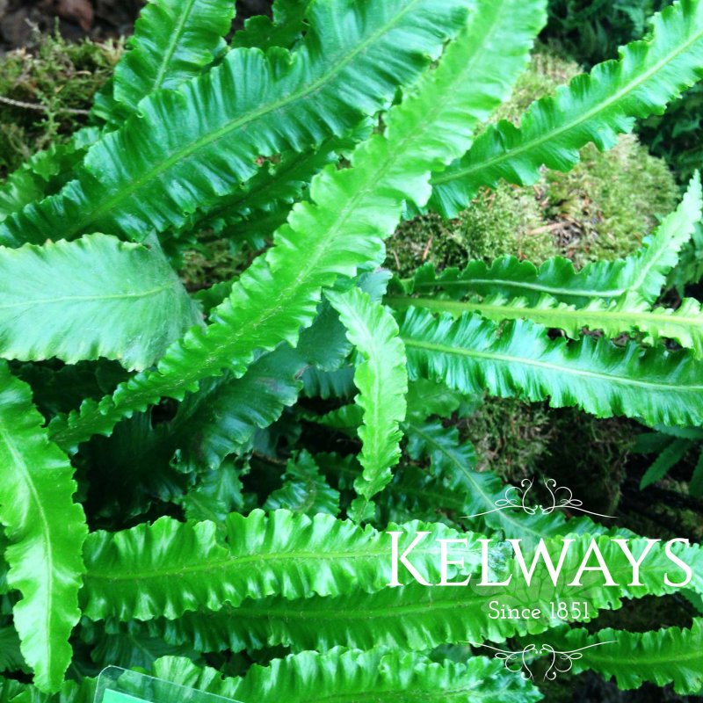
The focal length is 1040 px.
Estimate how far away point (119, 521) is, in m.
0.757
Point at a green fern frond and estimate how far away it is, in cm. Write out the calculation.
Pixel: (240, 562)
Edges: (85, 576), (475, 541)
Size in pixels = √((475 − 85)² + (576 − 541)²) = 392 px
Real size ≈ 25.0 cm
Distance from the camera = focal length × real size / size in pixels = 1040 × 25.0 / 392 = 66.3 cm
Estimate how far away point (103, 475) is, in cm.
77.1
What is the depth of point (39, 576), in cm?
63.1
